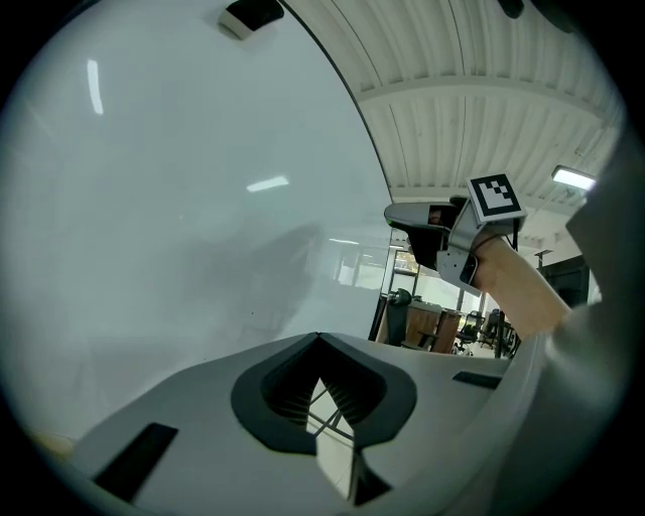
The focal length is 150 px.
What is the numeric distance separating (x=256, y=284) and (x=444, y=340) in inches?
95.61

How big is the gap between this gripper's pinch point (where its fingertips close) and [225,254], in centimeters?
12.7

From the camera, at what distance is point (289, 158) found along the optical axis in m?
0.192

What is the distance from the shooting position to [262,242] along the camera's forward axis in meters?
0.182

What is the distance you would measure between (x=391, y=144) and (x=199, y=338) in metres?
2.396

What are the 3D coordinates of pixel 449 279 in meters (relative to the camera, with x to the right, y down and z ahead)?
(0.156, 0.030, 0.152)

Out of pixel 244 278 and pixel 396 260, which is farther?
pixel 396 260

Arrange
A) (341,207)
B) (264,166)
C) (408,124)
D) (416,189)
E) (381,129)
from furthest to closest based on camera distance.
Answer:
(416,189), (381,129), (408,124), (341,207), (264,166)

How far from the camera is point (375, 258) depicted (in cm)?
65.8

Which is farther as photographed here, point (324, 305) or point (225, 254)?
point (324, 305)

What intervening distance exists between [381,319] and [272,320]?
7.282 feet

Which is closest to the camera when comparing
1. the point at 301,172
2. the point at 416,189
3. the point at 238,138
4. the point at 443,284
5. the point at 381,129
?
the point at 238,138

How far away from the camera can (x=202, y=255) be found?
12.5 cm

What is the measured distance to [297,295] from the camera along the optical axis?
25.3cm

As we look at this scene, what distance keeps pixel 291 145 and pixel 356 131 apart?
0.935 feet

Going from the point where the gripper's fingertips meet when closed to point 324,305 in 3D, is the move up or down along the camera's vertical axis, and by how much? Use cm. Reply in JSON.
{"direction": "down", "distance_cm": 6.2}

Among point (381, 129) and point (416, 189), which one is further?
point (416, 189)

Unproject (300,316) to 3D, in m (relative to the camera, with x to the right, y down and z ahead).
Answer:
(-0.039, 0.115, 0.269)

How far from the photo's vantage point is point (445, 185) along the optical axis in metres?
1.988

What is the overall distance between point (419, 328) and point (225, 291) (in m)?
2.335

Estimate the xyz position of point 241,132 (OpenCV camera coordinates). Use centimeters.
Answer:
(-8.8, -13.5, 12.8)

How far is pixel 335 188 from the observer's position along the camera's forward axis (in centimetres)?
30.2

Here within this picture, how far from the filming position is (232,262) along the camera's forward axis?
0.153 meters

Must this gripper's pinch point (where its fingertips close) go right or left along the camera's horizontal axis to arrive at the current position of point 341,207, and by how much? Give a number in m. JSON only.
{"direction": "right", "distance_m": 0.035}

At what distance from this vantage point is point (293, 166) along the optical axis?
20.1 centimetres

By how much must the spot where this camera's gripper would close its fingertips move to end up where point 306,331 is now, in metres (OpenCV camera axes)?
(-0.039, 0.103, 0.183)

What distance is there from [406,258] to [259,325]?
5675mm
